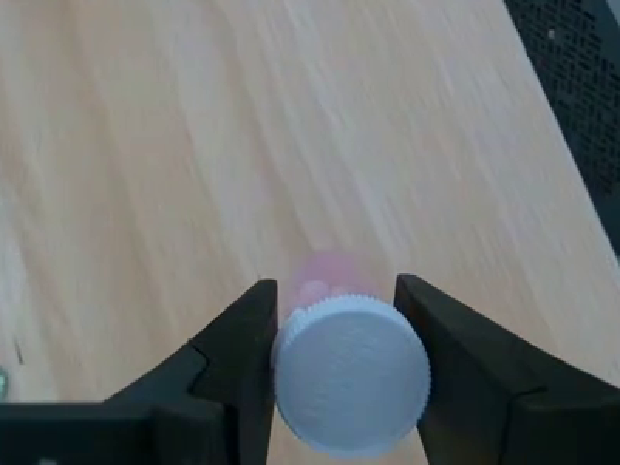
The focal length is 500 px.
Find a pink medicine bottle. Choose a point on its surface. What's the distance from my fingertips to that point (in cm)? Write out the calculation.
Where the fingertips would meet: pixel (333, 299), depth ≈ 10.9 cm
Pink medicine bottle: pixel (350, 374), depth ≈ 8.2 cm
Ahead = object depth - fingertip depth = 8.2 - 10.9 = -2.7 cm
Right of the fingertips ≈ 0.0 cm
Down from the fingertips ≈ 0.8 cm
Distance = √(ahead² + right² + down²) = √((-2.7)² + 0.0² + 0.8²) = 2.8 cm
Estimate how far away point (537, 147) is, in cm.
16.5
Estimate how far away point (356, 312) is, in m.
0.082
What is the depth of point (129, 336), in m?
0.172
